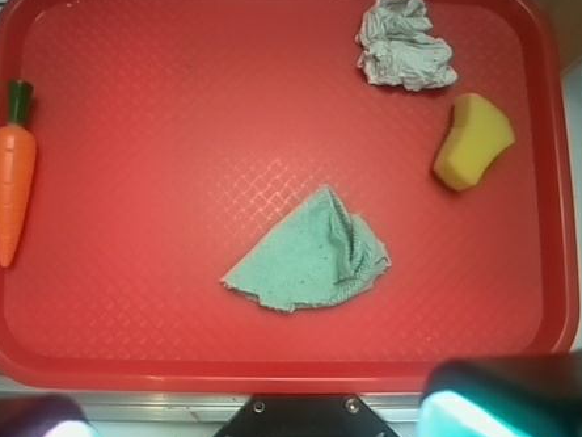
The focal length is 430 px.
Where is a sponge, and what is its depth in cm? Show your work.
Location: (472, 142)
Endpoints: (435, 175), (497, 107)
Apparent size = sqrt((497 - 435)^2 + (175 - 107)^2) = 92 px
Physical size ≈ 6.1 cm
Depth = focal length * physical size / apparent size = 430 * 6.1 / 92 = 28.5 cm
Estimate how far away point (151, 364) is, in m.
0.290
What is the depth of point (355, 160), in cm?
30.7
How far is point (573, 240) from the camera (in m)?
0.290
